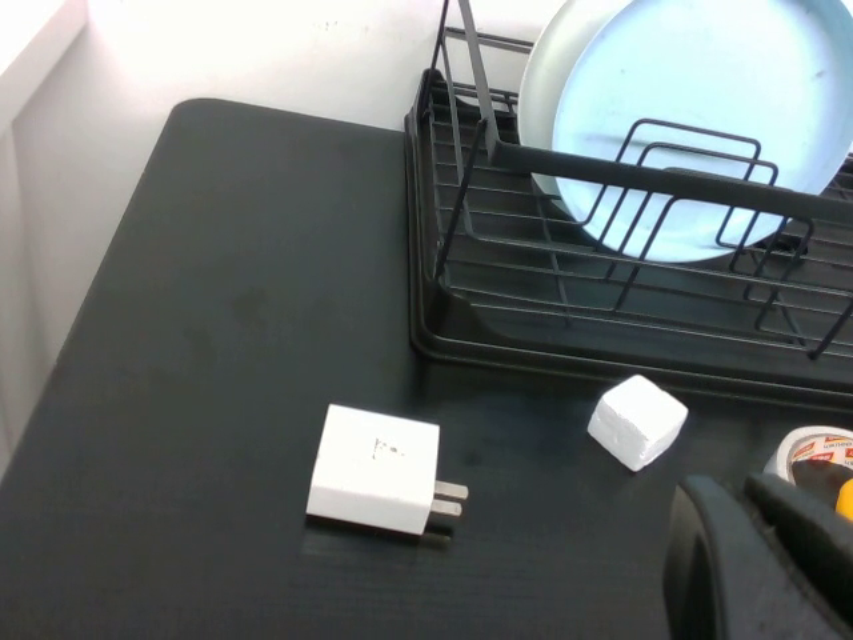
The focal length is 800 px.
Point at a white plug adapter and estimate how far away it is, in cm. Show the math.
Location: (377, 460)
Edge pixels: (315, 458), (466, 487)
Span in pixels = sqrt((466 - 315)^2 + (487 - 458)^2) = 154 px
Physical span ≈ 6.8 cm
Depth = focal length * physical span / span in pixels = 800 * 6.8 / 154 = 35.3 cm
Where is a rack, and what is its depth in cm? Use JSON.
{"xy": [547, 287], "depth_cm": 49.7}
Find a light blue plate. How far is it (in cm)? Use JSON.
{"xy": [760, 70], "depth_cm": 46.7}
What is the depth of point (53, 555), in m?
0.32
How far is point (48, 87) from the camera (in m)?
0.65
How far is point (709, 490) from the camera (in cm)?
10.5
